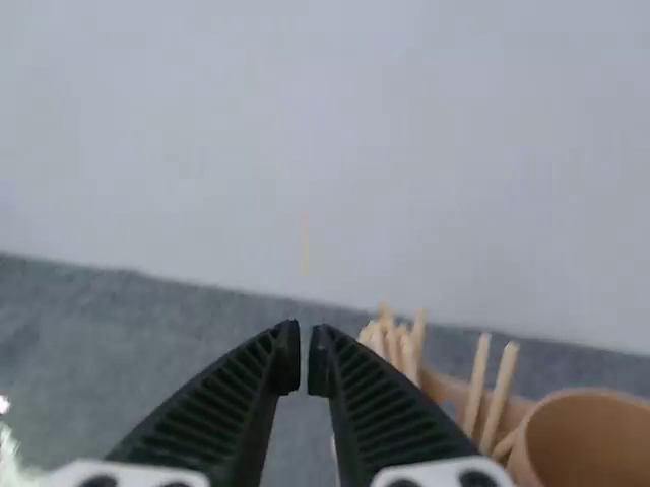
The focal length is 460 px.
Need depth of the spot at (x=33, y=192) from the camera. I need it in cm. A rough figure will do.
49 centimetres, roughly.

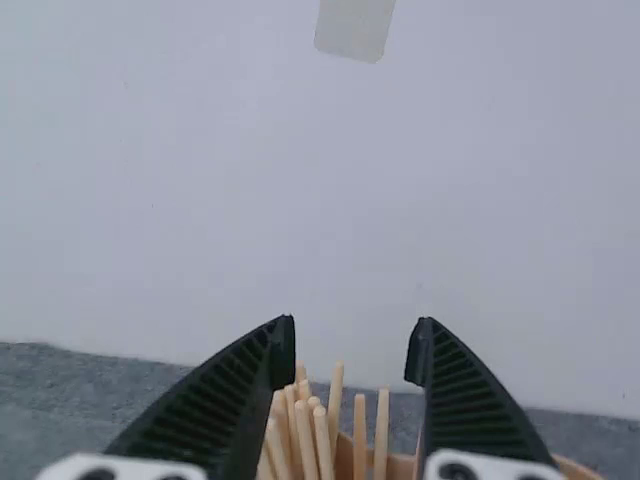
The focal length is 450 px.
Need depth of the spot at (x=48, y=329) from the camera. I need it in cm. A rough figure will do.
50 centimetres, roughly.

